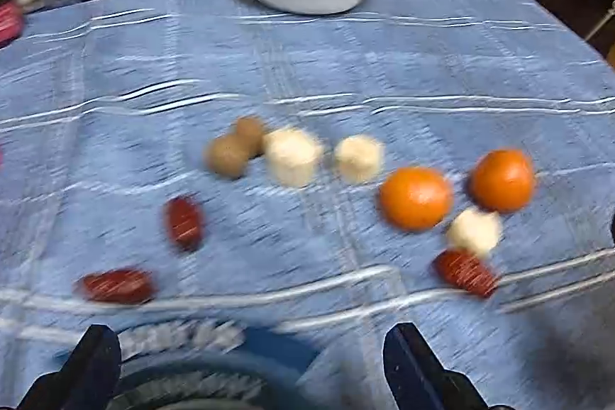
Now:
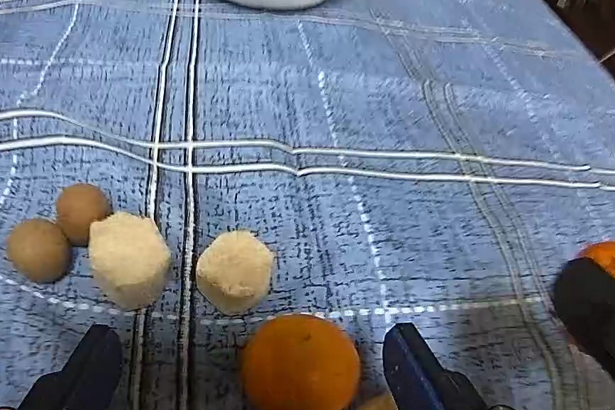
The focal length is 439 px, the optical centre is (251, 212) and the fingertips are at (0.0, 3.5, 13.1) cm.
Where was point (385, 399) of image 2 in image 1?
[469, 210]
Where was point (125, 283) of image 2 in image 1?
[297, 164]
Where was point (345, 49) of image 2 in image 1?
[379, 37]
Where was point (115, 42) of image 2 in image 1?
[213, 42]
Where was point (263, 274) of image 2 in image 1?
[377, 157]
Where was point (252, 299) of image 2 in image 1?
[372, 171]
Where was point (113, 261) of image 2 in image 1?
[287, 153]
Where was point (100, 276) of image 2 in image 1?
[278, 164]
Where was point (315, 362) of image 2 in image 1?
[426, 184]
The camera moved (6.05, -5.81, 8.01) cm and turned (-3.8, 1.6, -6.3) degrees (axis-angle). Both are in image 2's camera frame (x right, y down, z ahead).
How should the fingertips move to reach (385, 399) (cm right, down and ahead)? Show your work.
Same point in image 1: (469, 210)
Lens distortion: too large to triangulate
Depth ≈ 11.8 cm
Right of the camera ≈ 4.0 cm
Down from the camera ≈ 5.6 cm
Offset = (right, down, depth) - fingertips = (4.0, 5.6, 11.8) - (0.0, 3.5, 13.1) = (4.0, 2.1, -1.3) cm
Between the fingers? maybe
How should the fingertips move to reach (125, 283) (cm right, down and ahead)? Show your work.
Same point in image 1: (297, 164)
Lens distortion: small
Corrected for the turn = (297, 164) rotated by (3.8, -1.6, 6.3) degrees = (292, 139)
Disparity in x = 292 - 125 = 167 px
Pixels from centre = 292 - 251 = 41 px
Depth = (focal length * move right - pixels from centre * move ahead) / disparity = (439 * 6.05 - 41 * 8.01) / 167 = (2655.95 - 328.41) / 167 = 2327.54 / 167 = 13.9 cm
Right of the camera ≈ -4.2 cm
Down from the camera ≈ 2.4 cm
Offset = (right, down, depth) - fingertips = (-4.2, 2.4, 13.9) - (0.0, 3.5, 13.1) = (-4.2, -1.1, 0.8) cm
Between the fingers? maybe
